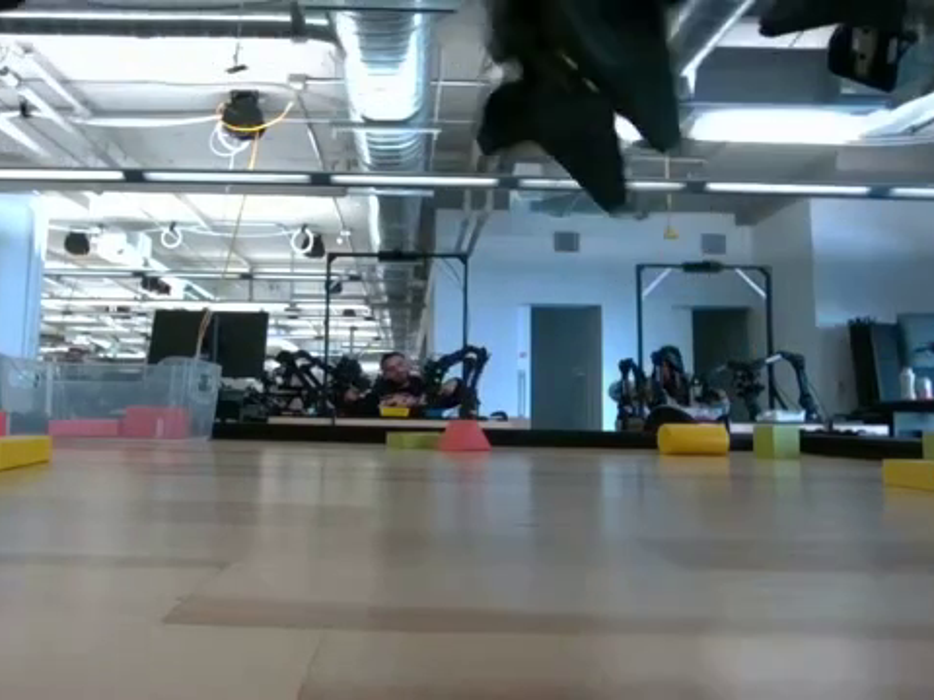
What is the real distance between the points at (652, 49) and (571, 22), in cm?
3.5
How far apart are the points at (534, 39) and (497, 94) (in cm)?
5.3
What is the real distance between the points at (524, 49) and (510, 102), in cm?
3.4
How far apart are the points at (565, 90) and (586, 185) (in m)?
0.06
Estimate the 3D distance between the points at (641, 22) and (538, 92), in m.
0.08
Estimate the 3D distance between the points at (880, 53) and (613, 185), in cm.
29.5
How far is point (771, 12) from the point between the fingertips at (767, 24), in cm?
0.7
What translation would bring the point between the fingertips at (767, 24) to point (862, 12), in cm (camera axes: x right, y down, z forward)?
5.4, -0.3, -0.8
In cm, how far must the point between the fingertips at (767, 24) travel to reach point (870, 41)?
10.0
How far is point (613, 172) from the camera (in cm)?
30.8
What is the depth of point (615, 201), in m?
0.30
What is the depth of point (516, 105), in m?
0.33
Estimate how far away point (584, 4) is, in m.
0.24
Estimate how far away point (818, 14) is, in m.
0.39
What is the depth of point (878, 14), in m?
0.39
